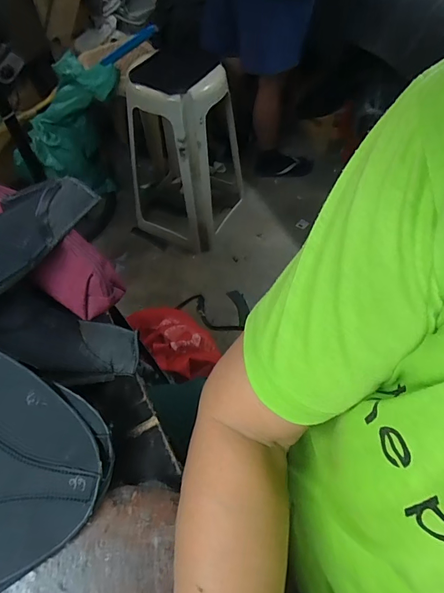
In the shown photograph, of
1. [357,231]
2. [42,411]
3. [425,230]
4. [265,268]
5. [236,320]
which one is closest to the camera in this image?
[425,230]

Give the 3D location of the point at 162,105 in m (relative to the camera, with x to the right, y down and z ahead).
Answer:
(-0.163, -0.521, 1.038)

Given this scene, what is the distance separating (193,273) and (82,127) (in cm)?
66.5

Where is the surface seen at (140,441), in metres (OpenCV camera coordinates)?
(-0.076, 0.134, 0.353)

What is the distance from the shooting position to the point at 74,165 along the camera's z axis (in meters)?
1.421

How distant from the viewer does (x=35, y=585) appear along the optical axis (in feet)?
0.915

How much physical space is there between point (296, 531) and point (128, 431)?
0.174m

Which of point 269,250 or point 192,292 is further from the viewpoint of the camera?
point 269,250

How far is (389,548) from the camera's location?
20.6 cm

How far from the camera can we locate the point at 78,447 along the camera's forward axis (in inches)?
12.14

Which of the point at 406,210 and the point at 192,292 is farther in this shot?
the point at 192,292

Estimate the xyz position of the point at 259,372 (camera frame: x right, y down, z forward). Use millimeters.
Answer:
(23, 46, 228)

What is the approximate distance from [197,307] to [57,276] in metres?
0.870

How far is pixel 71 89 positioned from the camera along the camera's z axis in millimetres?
1249

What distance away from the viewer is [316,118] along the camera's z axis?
1.527 m

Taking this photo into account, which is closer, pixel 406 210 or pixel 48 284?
pixel 406 210

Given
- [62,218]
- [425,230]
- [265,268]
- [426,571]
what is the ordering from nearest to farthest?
1. [425,230]
2. [426,571]
3. [62,218]
4. [265,268]

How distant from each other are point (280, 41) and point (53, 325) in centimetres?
144.0

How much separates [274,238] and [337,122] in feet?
1.777

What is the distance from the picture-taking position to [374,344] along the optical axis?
18.4 centimetres

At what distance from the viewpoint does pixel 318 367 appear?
205mm

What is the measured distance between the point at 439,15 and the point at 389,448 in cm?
108.4

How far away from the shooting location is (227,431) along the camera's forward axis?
9.97 inches
